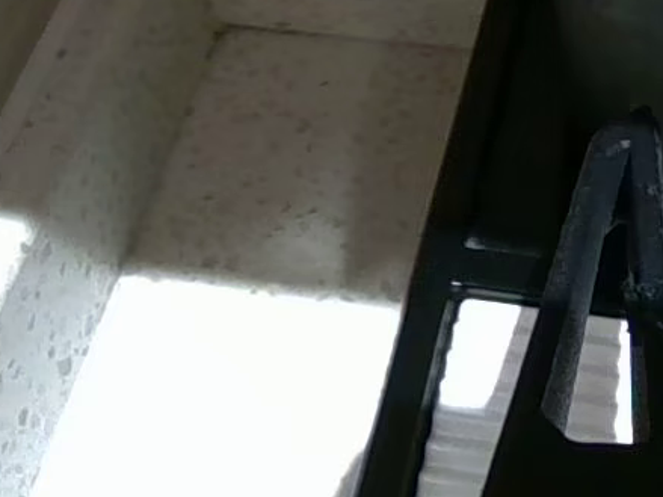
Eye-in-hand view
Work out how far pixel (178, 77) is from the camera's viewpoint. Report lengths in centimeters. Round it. 28 centimeters.
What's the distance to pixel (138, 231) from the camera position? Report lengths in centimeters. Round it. 27 centimeters.
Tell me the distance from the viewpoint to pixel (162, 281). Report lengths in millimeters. 261 millimeters.
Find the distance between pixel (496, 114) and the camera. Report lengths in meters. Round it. 0.18 meters.
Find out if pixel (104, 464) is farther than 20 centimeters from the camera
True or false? True.
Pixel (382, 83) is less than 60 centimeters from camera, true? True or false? True.
